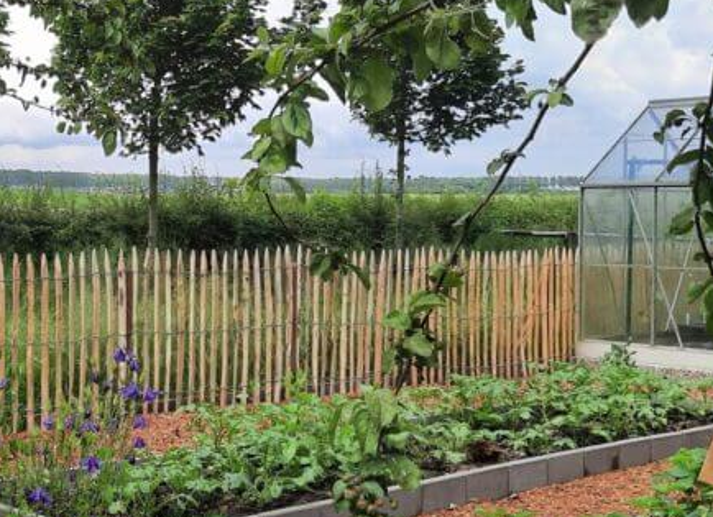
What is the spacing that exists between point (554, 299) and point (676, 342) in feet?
5.82

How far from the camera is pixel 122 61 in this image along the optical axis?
19.6ft

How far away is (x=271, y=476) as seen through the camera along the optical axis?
19.2 ft

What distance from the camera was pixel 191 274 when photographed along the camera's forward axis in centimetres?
918

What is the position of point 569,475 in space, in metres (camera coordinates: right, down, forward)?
(1.36, 1.41, 7.21)

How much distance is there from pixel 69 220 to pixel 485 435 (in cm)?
980

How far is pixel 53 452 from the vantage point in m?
5.04

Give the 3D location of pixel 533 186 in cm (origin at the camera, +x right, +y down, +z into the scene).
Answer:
(443, -187, 2769)

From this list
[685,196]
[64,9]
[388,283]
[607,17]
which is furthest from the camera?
[685,196]

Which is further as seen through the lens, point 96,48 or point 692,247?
point 692,247

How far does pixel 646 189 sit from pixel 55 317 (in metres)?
8.07

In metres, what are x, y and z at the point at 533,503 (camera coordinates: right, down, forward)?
(1.03, 1.46, 6.56)

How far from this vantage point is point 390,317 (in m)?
1.73

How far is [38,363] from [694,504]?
565cm

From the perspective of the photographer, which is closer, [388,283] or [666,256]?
[388,283]

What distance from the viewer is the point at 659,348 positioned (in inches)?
526

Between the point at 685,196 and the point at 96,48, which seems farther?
the point at 685,196

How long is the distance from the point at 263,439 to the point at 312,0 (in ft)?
28.2

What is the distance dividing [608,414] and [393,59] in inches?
259

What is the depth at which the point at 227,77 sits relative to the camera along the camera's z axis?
599 inches

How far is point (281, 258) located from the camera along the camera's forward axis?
9.82 metres

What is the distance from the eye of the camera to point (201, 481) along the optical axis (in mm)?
5509

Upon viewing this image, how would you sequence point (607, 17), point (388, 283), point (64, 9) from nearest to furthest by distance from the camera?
point (607, 17) → point (64, 9) → point (388, 283)
